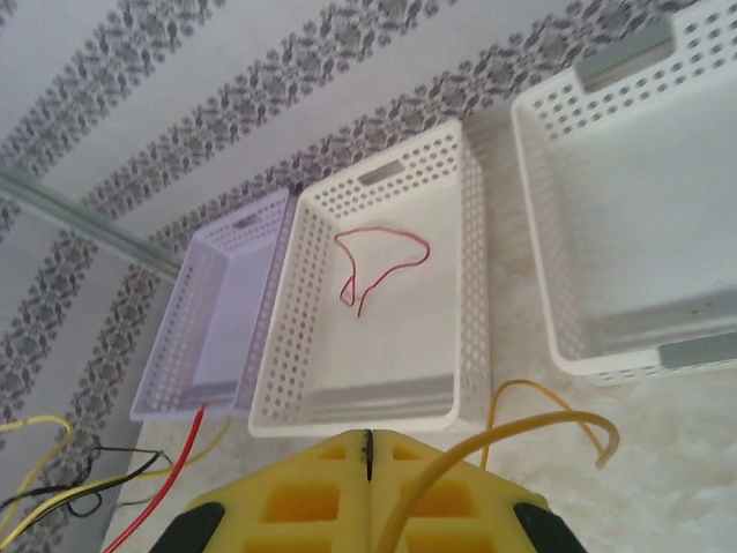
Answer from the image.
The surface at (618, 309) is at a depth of 38.2 centimeters.
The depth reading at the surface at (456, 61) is 51.1 centimeters.
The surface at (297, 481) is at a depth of 7.1 centimeters.
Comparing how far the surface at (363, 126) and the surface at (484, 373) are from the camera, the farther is the surface at (363, 126).
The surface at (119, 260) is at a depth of 89.2 centimeters.
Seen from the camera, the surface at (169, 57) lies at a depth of 54.6 centimeters.
